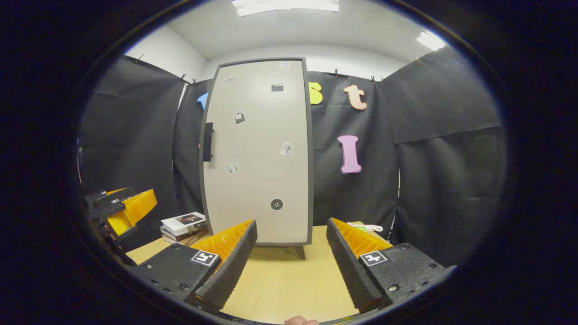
Prompt: Need depth of point (179,105) from the camera. Reply in plain English.
Response: About 960 mm from the camera.

Prompt: Say the depth of point (306,212). Reply in plain English.
Response: Its depth is about 484 mm.

Prompt: Which lies at the greater depth: point (256,132) or point (322,117)? Reply in plain English.
Response: I'd go with point (322,117).

Prompt: Point (322,117) from point (306,212), distance? Reply in plain English.
Response: roughly 900 mm

Prompt: point (345,124) or point (219,178) nearer to camera
Reply in plain English.
Response: The nearer one is point (219,178).

Prompt: What distance is there between point (345,124) and point (219,178)? Reply in plain English.
Response: Estimated: 1005 mm.

Prompt: Distance from point (179,105) to point (256,132)? Reply in plain English.
Response: ~1168 mm

Prompt: Estimate depth: point (210,124). Reply in plain English.
Response: Estimated at 466 mm.

